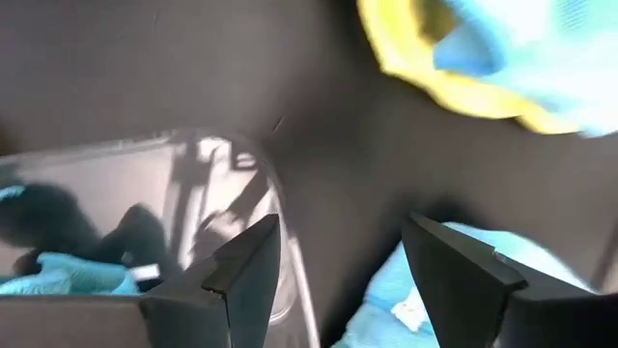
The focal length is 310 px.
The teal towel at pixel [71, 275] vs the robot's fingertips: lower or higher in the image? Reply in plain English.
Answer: The teal towel at pixel [71, 275] is lower in the image.
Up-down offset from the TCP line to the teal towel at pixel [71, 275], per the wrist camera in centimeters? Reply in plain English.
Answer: Roughly 5.2 cm down.
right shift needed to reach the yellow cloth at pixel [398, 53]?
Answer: yes
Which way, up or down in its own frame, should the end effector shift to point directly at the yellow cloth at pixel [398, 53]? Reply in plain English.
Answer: The gripper should go up.
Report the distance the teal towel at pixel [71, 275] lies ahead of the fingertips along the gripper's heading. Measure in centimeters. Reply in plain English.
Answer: Around 4.3 cm to go.
